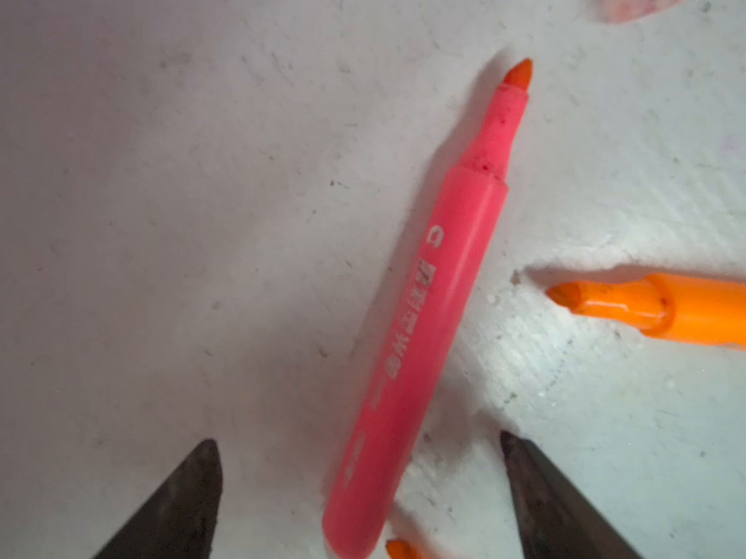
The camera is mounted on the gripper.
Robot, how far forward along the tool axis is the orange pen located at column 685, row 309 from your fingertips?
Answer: about 1.2 centimeters
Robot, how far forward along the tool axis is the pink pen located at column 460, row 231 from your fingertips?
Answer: about 2.1 centimeters
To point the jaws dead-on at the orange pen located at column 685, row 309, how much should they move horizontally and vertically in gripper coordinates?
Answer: right: 7.2 centimeters / up: 3.3 centimeters
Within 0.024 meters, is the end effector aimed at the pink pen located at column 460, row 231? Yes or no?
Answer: no
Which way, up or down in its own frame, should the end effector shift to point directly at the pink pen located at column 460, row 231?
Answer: up
